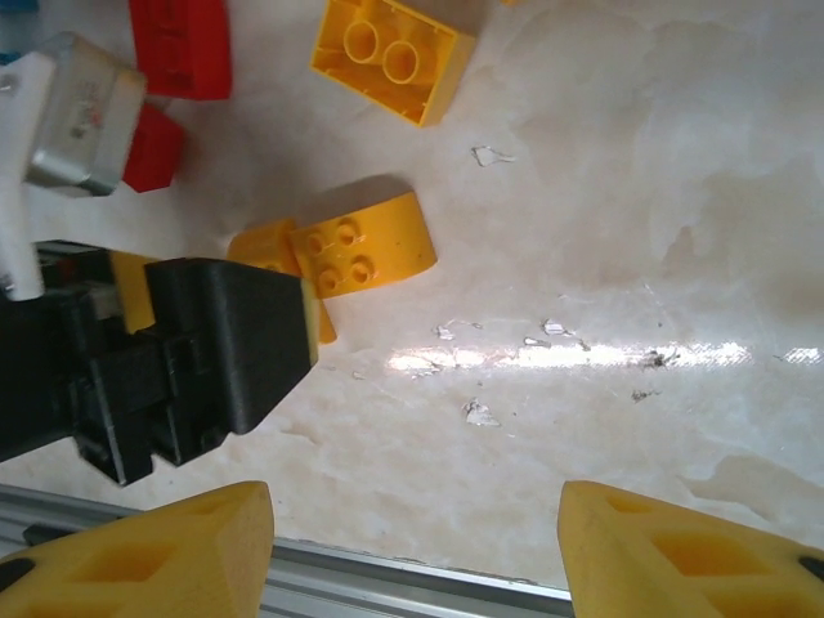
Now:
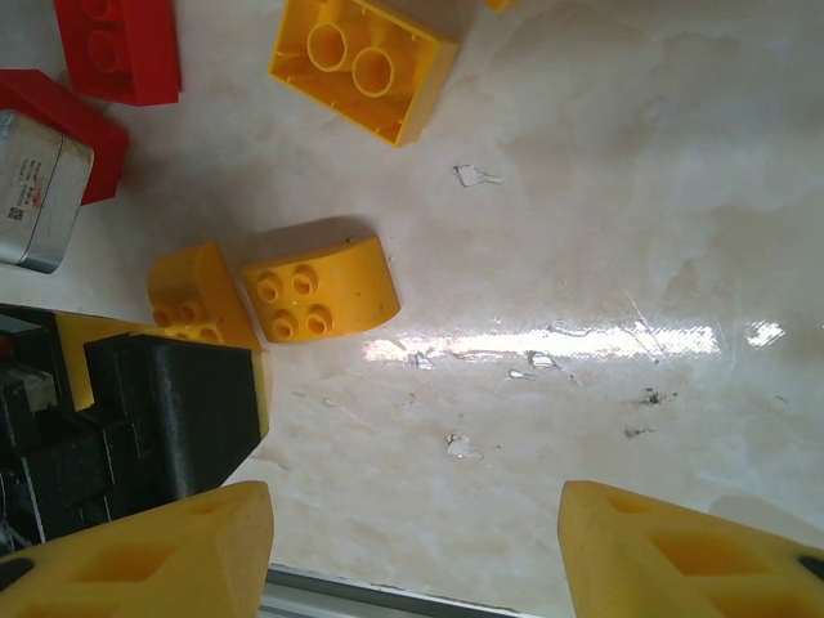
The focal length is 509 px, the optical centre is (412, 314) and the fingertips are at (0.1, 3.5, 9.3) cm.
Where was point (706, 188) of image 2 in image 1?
[698, 159]
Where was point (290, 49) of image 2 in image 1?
[329, 46]
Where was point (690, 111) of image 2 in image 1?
[681, 90]
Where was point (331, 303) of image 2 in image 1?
[373, 253]
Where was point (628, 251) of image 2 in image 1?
[630, 220]
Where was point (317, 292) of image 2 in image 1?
[360, 243]
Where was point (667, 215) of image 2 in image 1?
[664, 186]
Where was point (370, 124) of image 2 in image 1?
[397, 107]
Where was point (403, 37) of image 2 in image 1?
[427, 32]
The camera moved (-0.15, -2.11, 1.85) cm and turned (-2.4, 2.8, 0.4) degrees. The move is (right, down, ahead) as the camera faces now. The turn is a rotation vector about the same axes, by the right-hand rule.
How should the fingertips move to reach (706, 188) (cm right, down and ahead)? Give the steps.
Match in image 1: (698, 159)
Lens distortion: small
Corrected for the turn = (698, 159) rotated by (2.4, -2.8, -0.4) degrees = (669, 138)
Disparity in y = 138 - 188 = -50 px
Pixels from centre = 138 - 314 = -176 px
Depth = (focal length · move down - pixels from centre · move ahead) / disparity = (509 · (-2.11) - (-176) · 1.85) / (-50) = (-1073.99 - (-325.6)) / (-50) = -748.39 / (-50) = 15.0 cm
Right of the camera = (x - centre x) · depth / focal length = (706 - 412) · 15.0 / 509 = 8.7 cm
Down from the camera = (y - centre y) · depth / focal length = (188 - 314) · 15.0 / 509 = -3.7 cm
From the fingertips = (right, down, depth) - fingertips = (8.7, -3.7, 15.0) - (0.1, 3.5, 9.3) = (8.6, -7.2, 5.7) cm
Between the fingers? no
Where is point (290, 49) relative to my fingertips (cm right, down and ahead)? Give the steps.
Match in image 1: (329, 46)
Lens distortion: small
Corrected for the turn = (329, 46) rotated by (2.4, -2.8, -0.4) degrees = (299, 16)
Disparity in y = 16 - 49 = -33 px
Pixels from centre = 16 - 314 = -298 px
Depth = (focal length · move down - pixels from centre · move ahead) / disparity = (509 · (-2.11) - (-298) · 1.85) / (-33) = (-1073.99 - (-551.3)) / (-33) = -522.69 / (-33) = 15.8 cm
Right of the camera = (x - centre x) · depth / focal length = (290 - 412) · 15.8 / 509 = -3.8 cm
Down from the camera = (y - centre y) · depth / focal length = (49 - 314) · 15.8 / 509 = -8.2 cm
From the fingertips = (right, down, depth) - fingertips = (-3.8, -8.2, 15.8) - (0.1, 3.5, 9.3) = (-3.9, -11.7, 6.5) cm
Between the fingers? no
